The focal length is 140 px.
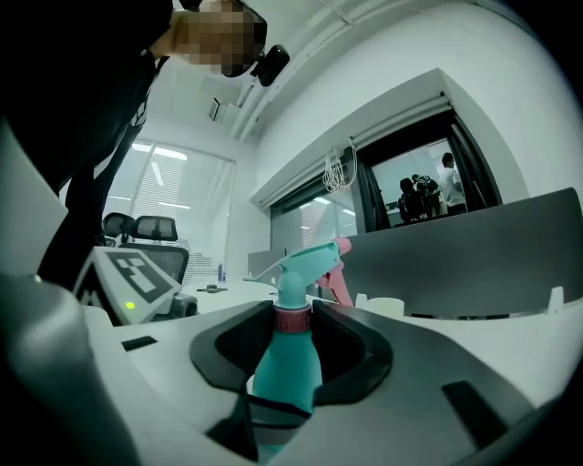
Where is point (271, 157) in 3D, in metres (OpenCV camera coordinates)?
(-0.240, -0.920, 1.476)

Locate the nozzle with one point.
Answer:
(306, 263)

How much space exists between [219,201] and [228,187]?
0.235 m

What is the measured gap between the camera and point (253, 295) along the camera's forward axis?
0.664m

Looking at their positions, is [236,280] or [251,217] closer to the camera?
[236,280]

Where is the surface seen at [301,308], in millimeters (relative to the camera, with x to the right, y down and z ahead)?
(8, 54, 96)

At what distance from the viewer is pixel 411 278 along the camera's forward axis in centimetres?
28.6

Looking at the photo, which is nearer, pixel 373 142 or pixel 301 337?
pixel 301 337

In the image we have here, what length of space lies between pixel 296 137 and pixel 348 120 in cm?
52.7

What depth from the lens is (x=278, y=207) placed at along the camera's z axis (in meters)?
2.004

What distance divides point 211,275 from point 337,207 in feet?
5.260

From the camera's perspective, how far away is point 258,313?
0.079m

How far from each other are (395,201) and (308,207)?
96.3 cm

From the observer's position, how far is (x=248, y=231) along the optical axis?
181.9 cm

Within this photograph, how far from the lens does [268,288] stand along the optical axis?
0.816 m

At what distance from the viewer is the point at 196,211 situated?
149.1cm

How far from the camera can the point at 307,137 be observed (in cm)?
95.2

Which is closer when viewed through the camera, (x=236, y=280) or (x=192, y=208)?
(x=236, y=280)
